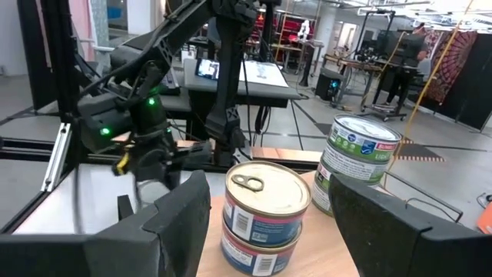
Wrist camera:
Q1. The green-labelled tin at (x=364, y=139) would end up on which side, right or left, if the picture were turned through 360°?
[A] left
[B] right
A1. B

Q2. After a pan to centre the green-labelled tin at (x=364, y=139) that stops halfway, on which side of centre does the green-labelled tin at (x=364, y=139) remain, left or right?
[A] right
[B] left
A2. A

